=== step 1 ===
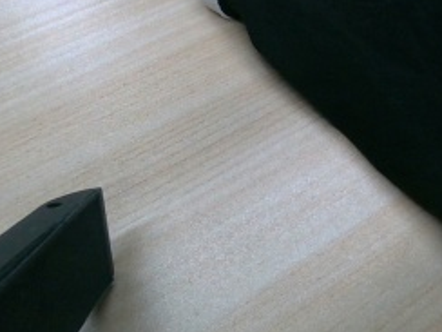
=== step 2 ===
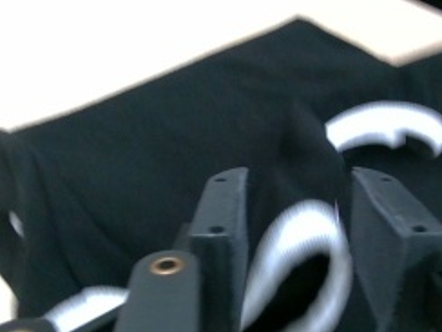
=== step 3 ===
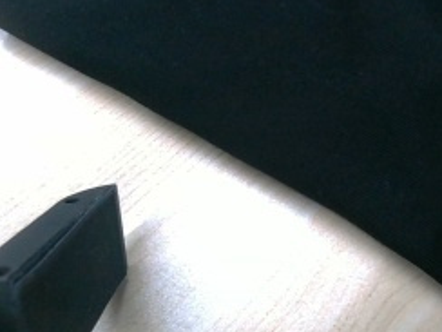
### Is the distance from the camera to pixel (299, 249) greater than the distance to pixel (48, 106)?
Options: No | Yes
No

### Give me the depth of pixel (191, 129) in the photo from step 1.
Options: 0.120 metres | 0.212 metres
0.120 metres

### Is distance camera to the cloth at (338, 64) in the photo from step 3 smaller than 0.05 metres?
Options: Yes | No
No

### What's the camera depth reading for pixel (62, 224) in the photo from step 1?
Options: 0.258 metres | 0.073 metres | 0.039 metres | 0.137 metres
0.073 metres

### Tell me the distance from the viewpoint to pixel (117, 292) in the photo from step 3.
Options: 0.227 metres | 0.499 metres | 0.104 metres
0.104 metres

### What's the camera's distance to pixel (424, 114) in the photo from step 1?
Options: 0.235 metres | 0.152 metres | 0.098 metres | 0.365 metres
0.098 metres

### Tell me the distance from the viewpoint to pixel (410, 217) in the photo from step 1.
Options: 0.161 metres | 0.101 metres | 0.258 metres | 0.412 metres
0.101 metres

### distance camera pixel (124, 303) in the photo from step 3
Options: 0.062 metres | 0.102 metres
0.102 metres

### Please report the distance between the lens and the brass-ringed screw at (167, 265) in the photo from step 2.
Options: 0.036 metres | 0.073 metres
0.073 metres

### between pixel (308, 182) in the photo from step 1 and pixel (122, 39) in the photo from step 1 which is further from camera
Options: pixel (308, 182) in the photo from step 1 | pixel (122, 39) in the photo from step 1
pixel (122, 39) in the photo from step 1

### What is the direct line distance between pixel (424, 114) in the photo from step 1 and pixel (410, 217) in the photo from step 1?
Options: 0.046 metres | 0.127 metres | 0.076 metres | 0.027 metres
0.027 metres

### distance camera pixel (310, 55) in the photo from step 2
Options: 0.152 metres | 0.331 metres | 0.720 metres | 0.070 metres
0.331 metres

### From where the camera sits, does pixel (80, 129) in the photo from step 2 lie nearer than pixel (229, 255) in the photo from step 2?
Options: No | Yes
No

